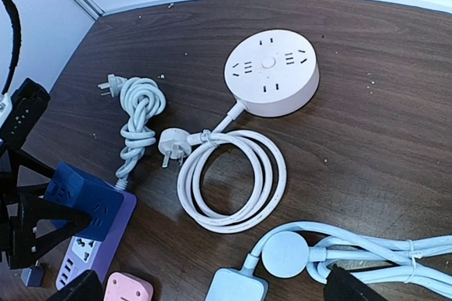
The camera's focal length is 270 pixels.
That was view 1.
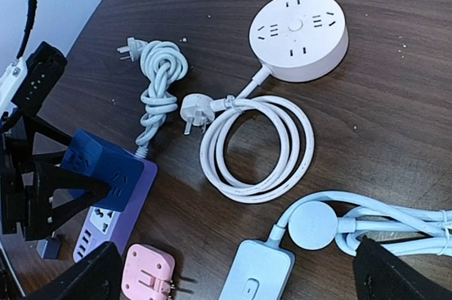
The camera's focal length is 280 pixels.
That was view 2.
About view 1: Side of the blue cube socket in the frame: left.
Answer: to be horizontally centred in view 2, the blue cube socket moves right.
